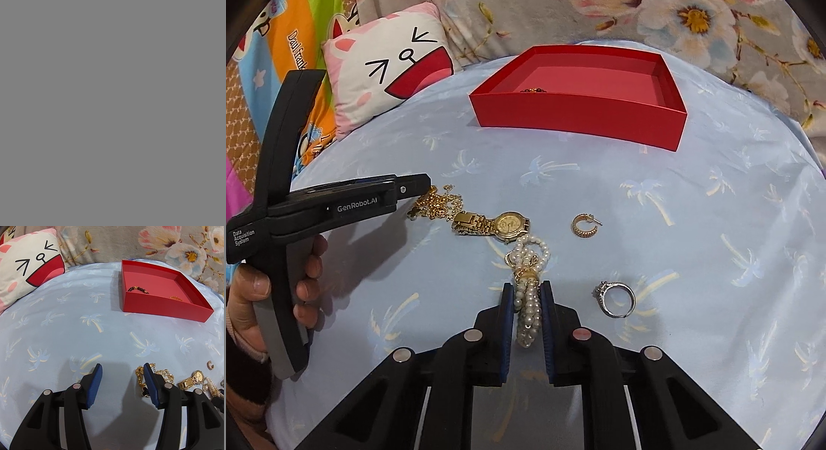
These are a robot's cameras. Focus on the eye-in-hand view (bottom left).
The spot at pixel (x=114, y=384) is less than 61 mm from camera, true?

no

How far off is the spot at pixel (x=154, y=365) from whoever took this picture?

13.4 cm

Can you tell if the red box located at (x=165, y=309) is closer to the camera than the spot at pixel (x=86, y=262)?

yes

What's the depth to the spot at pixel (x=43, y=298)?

24.6 cm

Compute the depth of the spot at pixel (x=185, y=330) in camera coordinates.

18.5 cm

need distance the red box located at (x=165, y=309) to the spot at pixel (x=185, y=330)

6.5 cm

